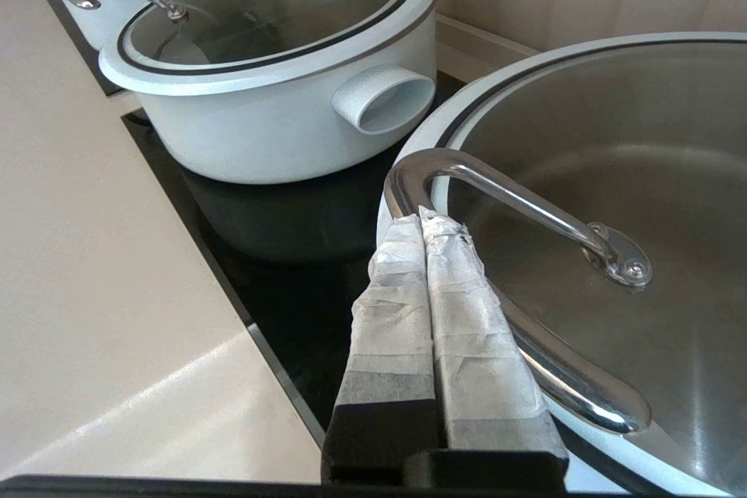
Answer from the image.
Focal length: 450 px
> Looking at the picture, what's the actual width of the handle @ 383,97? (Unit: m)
About 0.05 m.
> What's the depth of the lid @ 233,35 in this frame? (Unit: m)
The depth is 0.46 m.
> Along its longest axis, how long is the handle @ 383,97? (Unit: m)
It comes to about 0.07 m.
